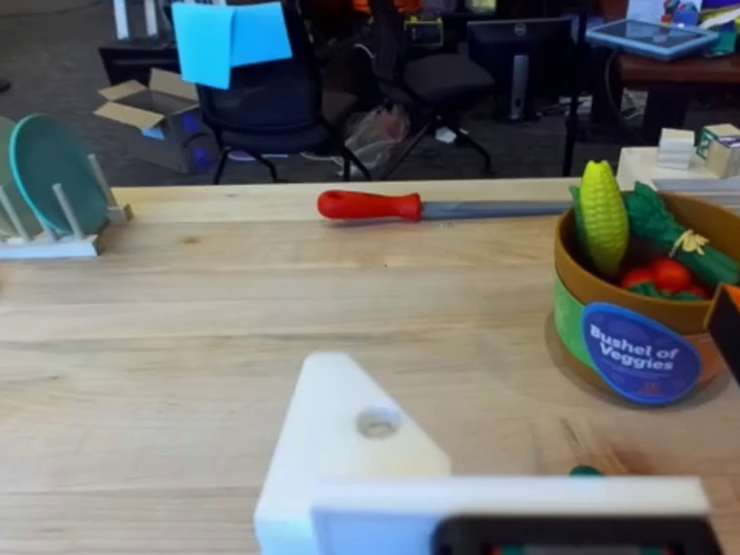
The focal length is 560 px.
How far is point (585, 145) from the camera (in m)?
2.875
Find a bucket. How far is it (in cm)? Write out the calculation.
Position in the image: (734, 236)
Opposite edges: (556, 282), (709, 380)
Apparent size = sqrt((709 - 556)**2 + (380 - 282)**2) = 182 px
Real size ~ 11.6 cm
Depth = focal length * real size / apparent size = 560 * 11.6 / 182 = 35.7 cm
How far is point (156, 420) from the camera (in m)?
0.379
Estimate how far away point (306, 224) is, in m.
0.589
